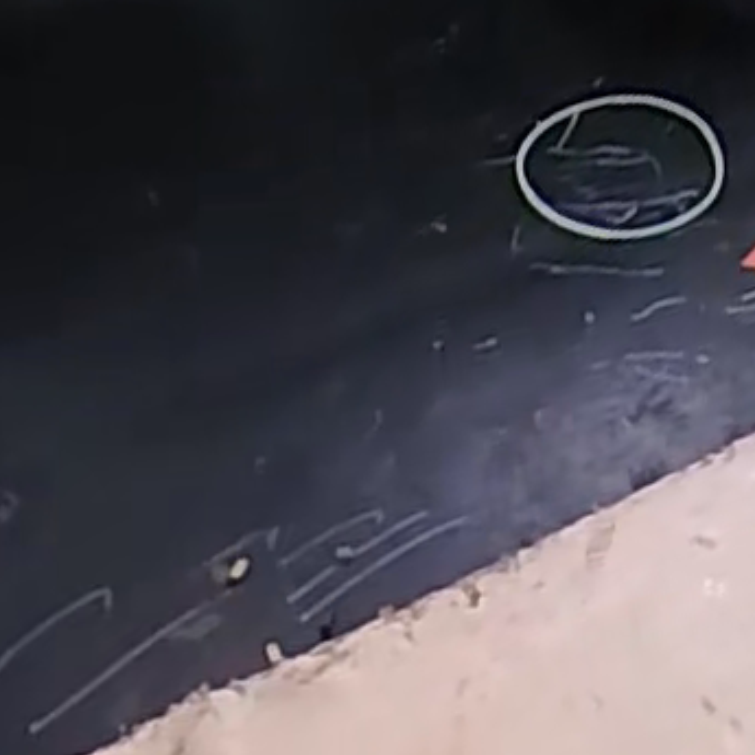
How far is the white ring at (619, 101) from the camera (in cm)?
46.0
